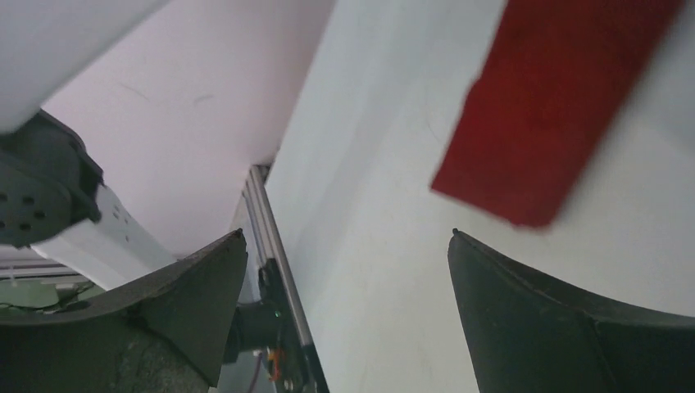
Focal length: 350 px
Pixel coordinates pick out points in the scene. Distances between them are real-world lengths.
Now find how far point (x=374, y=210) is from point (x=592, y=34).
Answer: 222 mm
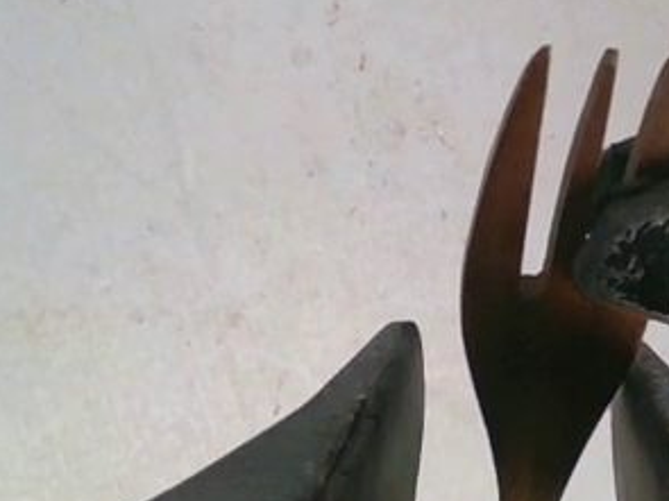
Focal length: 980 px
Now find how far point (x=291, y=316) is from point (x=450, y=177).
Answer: 76 mm
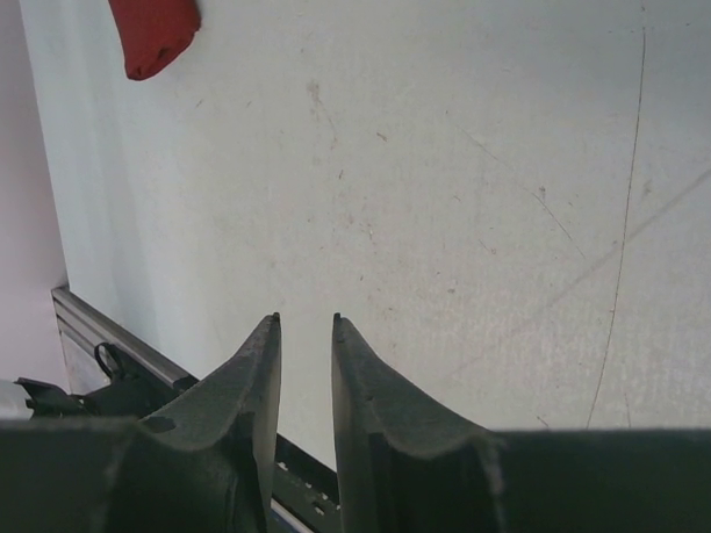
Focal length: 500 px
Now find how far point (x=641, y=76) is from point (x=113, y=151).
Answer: 463 mm
